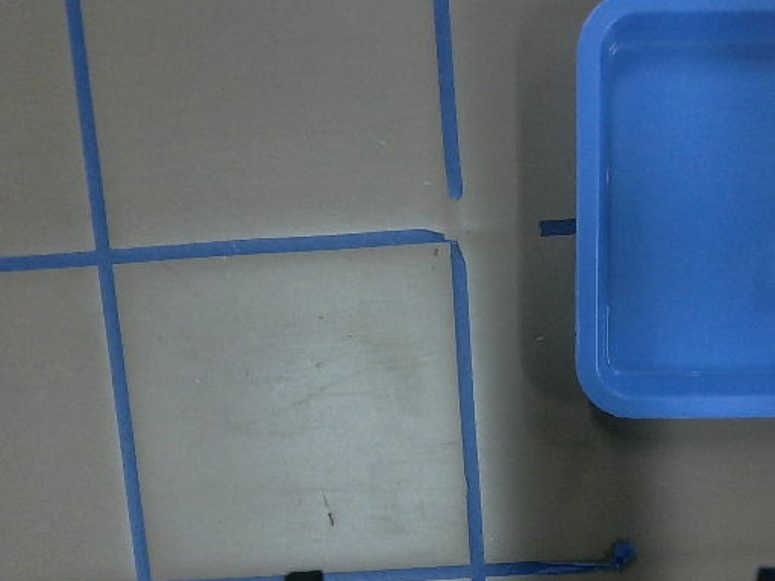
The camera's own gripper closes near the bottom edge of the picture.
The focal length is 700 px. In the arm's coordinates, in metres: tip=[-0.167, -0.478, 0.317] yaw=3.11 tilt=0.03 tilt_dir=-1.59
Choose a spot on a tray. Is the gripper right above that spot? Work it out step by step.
Tray: pixel (749, 117)
Where the gripper would land: (511, 368)
Offset right in the picture ≈ 0.160 m
Offset up in the picture ≈ 0.163 m
Picture right, in the arm's axes = (cos(yaw), sin(yaw)) = (cos(3.11), sin(3.11)) = (-1.000, 0.032)
Picture up, in the arm's axes = (-sin(yaw), cos(yaw)) = (-0.032, -1.000)
Move = offset right × picture right + offset up × picture up = 0.160 × (-1.000, 0.032) + 0.163 × (-0.032, -1.000) = (-0.165, -0.158) m
Target = tip + move = (-0.167, -0.478) + (-0.165, -0.158) = (-0.332, -0.636) m
Length of the move = √((-0.165)² + (-0.158)²) = 0.228 m
Lined up (within 0.02 m)? 0.228 ≥ 0.02, so no
